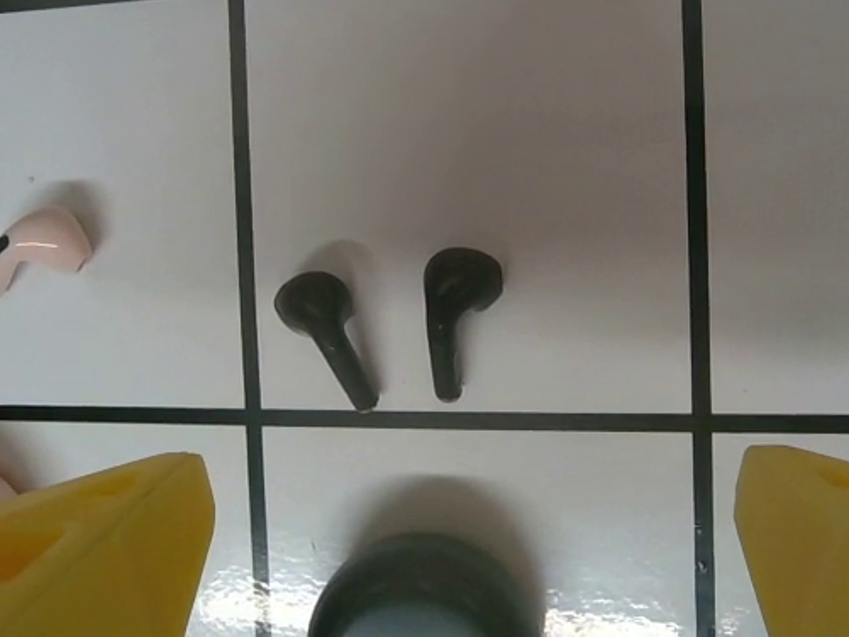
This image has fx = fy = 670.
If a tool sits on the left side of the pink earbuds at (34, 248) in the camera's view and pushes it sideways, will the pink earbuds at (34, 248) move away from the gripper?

No.

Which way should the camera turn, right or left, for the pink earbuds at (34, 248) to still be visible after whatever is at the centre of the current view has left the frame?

Left.

